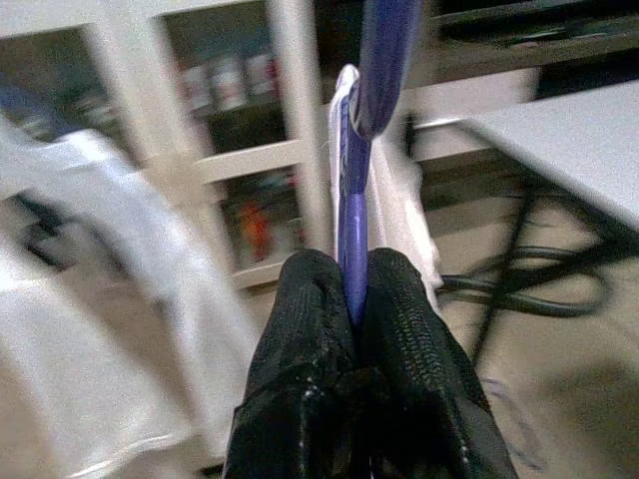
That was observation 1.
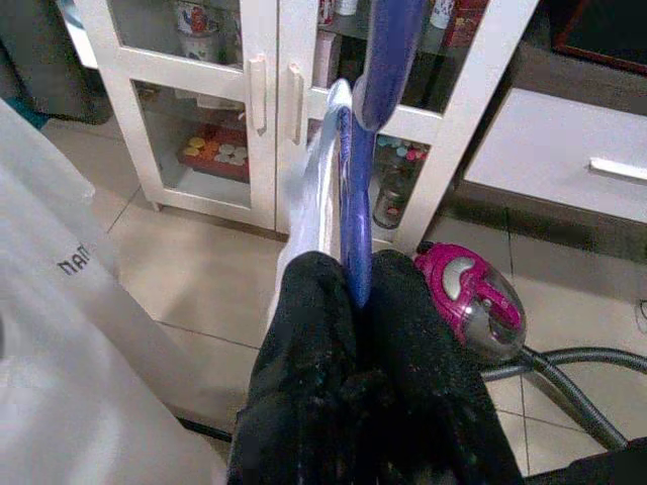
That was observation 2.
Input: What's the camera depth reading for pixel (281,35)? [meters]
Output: Around 0.633 m
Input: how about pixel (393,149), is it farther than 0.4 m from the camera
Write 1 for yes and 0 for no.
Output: 1
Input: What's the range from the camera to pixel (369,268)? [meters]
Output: Around 0.079 m
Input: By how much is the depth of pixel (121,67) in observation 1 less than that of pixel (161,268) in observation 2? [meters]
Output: 0.130 m
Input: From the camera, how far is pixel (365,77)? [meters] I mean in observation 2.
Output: Around 0.066 m
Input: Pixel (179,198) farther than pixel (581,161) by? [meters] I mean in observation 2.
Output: Around 0.322 m
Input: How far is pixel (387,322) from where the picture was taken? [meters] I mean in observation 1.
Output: Around 0.066 m
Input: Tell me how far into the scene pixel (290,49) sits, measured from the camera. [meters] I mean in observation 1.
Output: Around 0.870 m
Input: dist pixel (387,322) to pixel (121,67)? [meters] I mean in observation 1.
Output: Around 0.942 m
